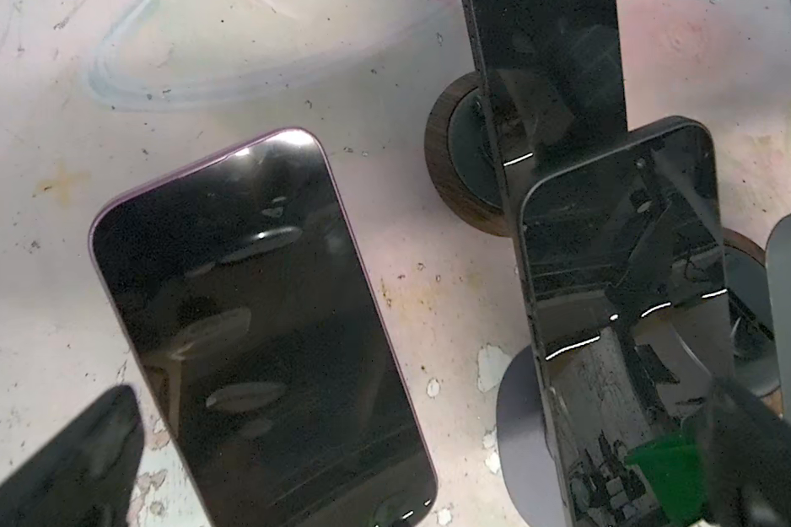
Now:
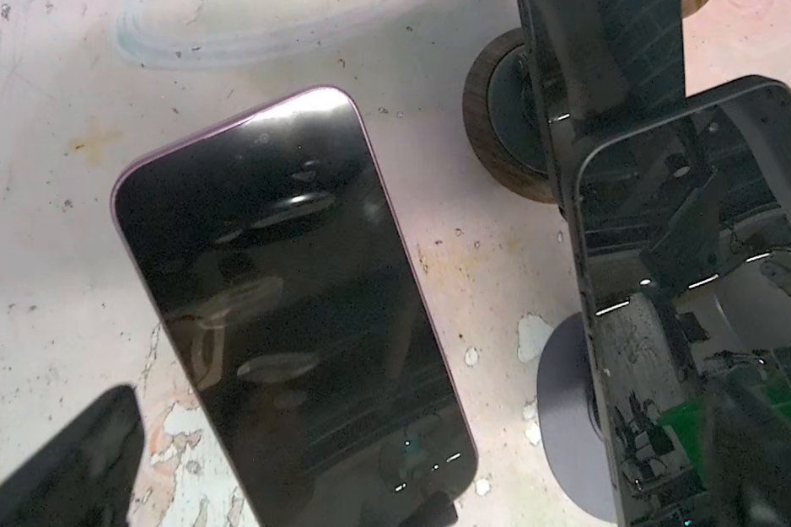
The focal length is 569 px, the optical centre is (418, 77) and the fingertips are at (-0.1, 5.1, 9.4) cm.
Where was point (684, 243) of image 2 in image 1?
[642, 275]
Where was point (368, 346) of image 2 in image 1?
[334, 375]
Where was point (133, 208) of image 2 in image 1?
[110, 245]
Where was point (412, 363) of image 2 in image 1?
[377, 393]
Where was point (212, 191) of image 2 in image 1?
[185, 227]
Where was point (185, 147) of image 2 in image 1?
[161, 186]
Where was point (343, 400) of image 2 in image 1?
[309, 429]
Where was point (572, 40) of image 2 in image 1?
[522, 83]
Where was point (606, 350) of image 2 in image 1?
[575, 384]
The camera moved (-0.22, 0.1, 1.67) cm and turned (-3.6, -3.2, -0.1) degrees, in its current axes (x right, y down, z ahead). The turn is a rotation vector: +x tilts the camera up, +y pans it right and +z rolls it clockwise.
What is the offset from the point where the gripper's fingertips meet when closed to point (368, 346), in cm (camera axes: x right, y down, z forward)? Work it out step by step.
Same point in image 1: (334, 375)
Lens distortion: small, but non-square pixels can throw off triangulation
Depth ≈ 17.8 cm
Right of the camera ≈ -1.6 cm
Down from the camera ≈ 7.8 cm
Offset = (right, down, depth) - fingertips = (-1.6, 7.8, 17.8) - (-0.1, 5.1, 9.4) = (-1.5, 2.7, 8.4) cm
Would the fingertips close on that exact spot? no
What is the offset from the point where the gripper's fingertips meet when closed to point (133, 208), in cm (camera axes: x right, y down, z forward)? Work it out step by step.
Same point in image 1: (110, 245)
Lens distortion: small
Corrected for the turn = (110, 245) rotated by (3.6, 3.2, 0.1) degrees = (154, 202)
Shift in x = 154 - 133 = 21 px
Pixels from centre = 154 - 418 = -264 px
Depth = (focal length * move right - pixels from centre * move ahead) / shift = (569 * (-0.22) - (-264) * 1.67) / 21 = (-125.18 - (-440.88)) / 21 = 315.7 / 21 = 15.0 cm
Right of the camera ≈ -7.5 cm
Down from the camera ≈ 3.2 cm
Offset = (right, down, depth) - fingertips = (-7.5, 3.2, 15.0) - (-0.1, 5.1, 9.4) = (-7.4, -1.9, 5.6) cm
Would the fingertips close on that exact spot? no
